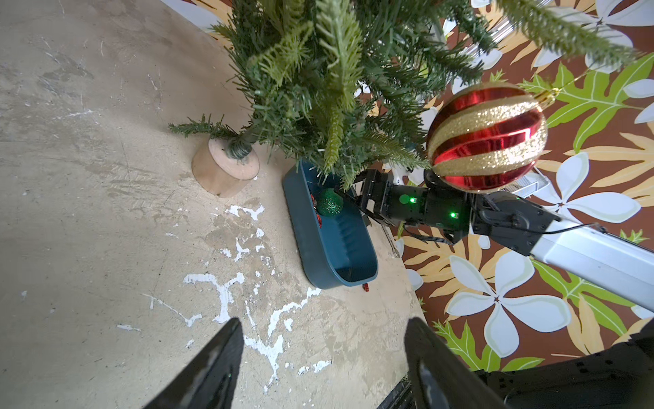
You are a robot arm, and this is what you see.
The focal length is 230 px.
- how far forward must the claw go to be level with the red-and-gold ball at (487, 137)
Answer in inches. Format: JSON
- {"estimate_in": 3.8}
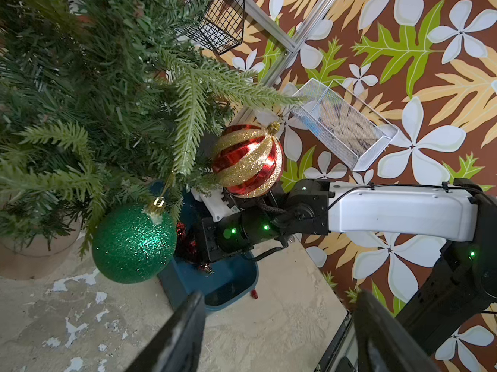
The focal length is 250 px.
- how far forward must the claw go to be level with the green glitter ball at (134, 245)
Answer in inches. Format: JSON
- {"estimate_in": 2.8}
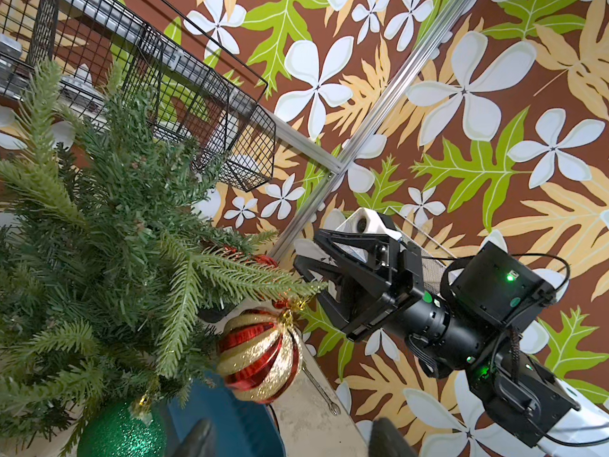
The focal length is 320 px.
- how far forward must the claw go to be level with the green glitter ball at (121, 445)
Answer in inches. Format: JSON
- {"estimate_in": 2.9}
